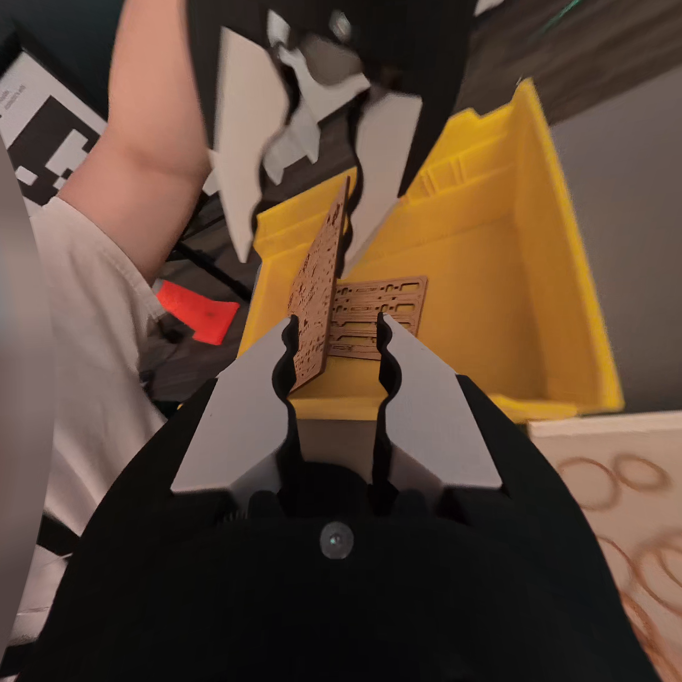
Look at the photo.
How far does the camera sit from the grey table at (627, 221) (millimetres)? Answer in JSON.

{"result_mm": 213}

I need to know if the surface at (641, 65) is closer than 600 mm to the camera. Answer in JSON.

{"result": false}

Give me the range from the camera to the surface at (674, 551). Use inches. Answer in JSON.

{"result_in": 5.5}

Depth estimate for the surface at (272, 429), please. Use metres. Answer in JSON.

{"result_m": 0.075}

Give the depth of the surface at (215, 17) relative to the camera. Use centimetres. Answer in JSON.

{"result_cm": 9.6}

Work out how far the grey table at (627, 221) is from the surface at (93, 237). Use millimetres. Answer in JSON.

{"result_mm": 451}

